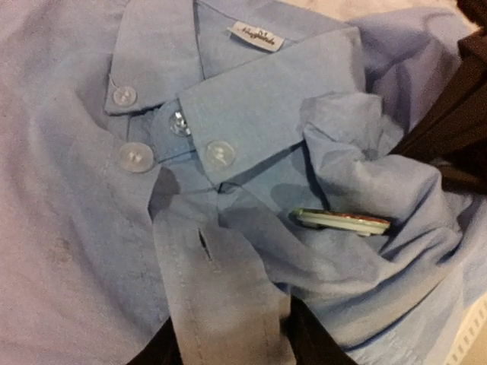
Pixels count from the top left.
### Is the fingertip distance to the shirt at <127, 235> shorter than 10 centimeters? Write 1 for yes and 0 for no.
1

